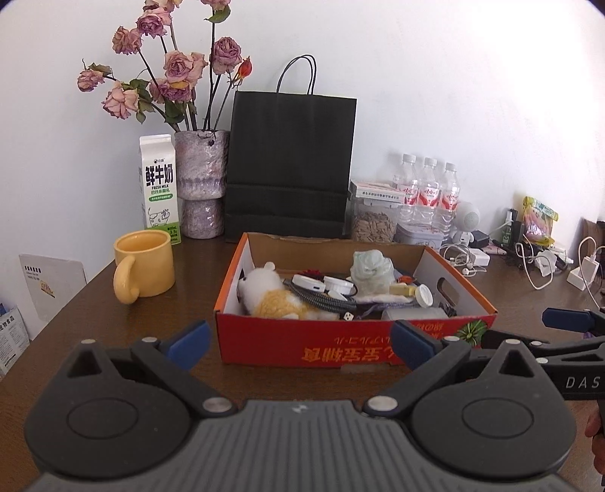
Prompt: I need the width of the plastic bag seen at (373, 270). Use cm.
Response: 6.1cm

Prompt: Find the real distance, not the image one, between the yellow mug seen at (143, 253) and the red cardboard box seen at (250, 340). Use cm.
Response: 21.0cm

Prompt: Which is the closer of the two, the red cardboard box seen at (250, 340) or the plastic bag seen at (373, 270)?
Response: the red cardboard box

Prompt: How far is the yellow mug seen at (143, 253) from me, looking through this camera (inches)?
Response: 14.0in

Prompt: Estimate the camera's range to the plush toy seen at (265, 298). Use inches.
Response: 12.4in

